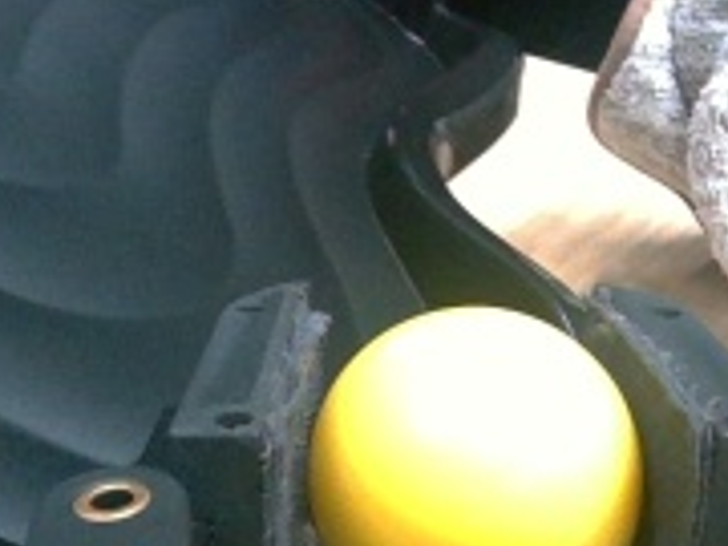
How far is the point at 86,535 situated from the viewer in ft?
0.219

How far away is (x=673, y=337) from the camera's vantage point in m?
0.094

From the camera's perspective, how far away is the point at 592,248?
0.389m

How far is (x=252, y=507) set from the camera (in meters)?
0.075

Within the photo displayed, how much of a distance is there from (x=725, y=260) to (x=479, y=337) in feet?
0.731

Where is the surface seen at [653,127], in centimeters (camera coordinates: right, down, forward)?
(10.0, -5.0, 30.7)

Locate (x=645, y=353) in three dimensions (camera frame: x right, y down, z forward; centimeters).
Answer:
(2.9, 0.8, 9.0)

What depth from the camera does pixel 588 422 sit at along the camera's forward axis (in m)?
0.086

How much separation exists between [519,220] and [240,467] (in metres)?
0.345

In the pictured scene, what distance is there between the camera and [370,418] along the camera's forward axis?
0.086 meters

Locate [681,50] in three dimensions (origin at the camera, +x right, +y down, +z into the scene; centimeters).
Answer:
(10.8, -7.5, 30.3)

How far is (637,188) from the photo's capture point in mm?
442

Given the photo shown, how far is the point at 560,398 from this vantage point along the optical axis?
8.6 cm

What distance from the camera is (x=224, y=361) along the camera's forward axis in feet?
0.291

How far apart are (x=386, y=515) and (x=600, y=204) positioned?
1.202ft

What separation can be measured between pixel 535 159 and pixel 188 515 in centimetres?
41.6
